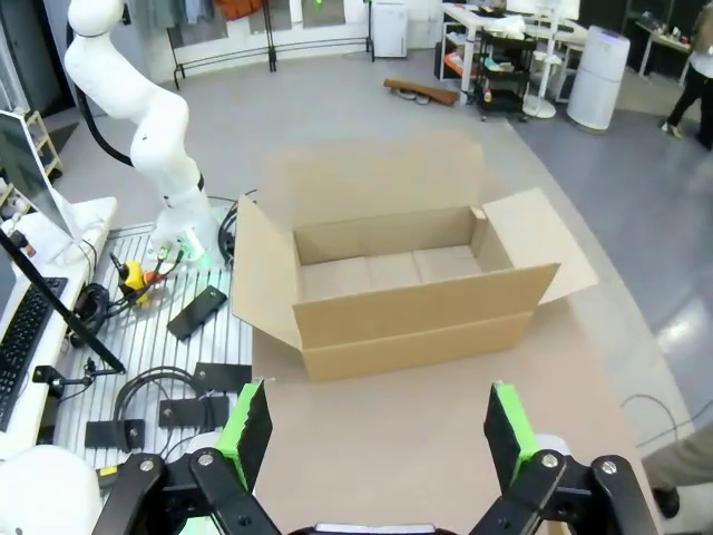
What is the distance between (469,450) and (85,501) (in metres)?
0.503

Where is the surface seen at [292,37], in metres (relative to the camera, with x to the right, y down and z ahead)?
(-0.686, -2.447, 3.595)

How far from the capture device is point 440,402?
1.948 ft

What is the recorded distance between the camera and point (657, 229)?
2.091 m

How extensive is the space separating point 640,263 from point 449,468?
2.030 m

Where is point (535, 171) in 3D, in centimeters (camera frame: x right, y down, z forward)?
(114.9, -69.8, 242.8)

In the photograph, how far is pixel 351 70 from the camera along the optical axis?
11.475ft

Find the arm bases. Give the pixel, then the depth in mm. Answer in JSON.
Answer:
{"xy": [146, 101], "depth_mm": 677}

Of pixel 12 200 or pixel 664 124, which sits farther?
pixel 664 124

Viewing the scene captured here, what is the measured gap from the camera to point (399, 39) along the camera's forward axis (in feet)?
11.786

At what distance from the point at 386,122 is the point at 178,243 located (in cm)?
223.4

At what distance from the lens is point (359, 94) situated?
3.127 m

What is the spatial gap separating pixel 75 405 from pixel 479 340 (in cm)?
85.5

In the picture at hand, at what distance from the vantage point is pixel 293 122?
2.837 m

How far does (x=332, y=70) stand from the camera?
350.4cm

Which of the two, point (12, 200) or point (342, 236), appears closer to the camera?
point (342, 236)

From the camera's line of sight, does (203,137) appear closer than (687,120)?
Yes

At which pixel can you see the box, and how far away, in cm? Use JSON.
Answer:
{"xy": [412, 319], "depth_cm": 51.4}

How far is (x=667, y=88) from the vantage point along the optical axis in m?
3.827
